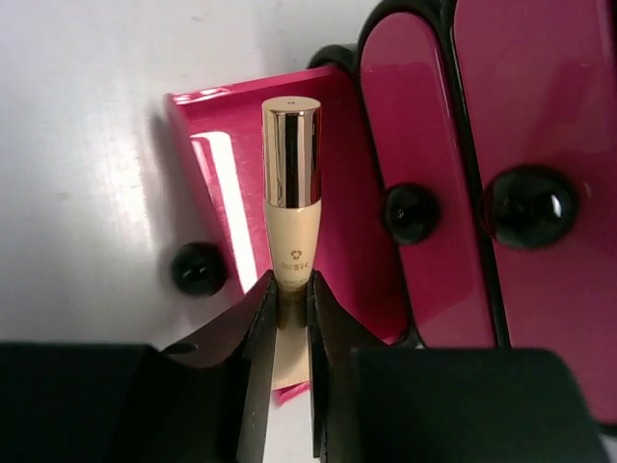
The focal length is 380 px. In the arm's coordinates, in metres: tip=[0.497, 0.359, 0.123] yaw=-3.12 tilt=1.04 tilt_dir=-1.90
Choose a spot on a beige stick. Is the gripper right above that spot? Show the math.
Beige stick: pixel (292, 194)
Going straight down, the gripper lands at: (242, 273)
Offset right in the picture ≈ -0.020 m (as if seen from straight overhead; perspective puts the point's pixel right of the landing spot)
Offset up in the picture ≈ 0.026 m
Picture right, in the arm's axes = (cos(yaw), sin(yaw)) = (cos(-3.12), sin(-3.12)) = (-1.000, -0.022)
Picture up, in the arm's axes = (-sin(yaw), cos(yaw)) = (0.022, -1.000)
Move = offset right × picture right + offset up × picture up = -0.020 × (-1.000, -0.022) + 0.026 × (0.022, -1.000) = (0.021, -0.026) m
Goal = tip + move = (0.497, 0.359) + (0.021, -0.026) = (0.518, 0.333) m
Length of the move = √(0.021² + (-0.026)²) = 0.033 m
Lined up (within 0.02 m)? 0.033 ≥ 0.02, so no
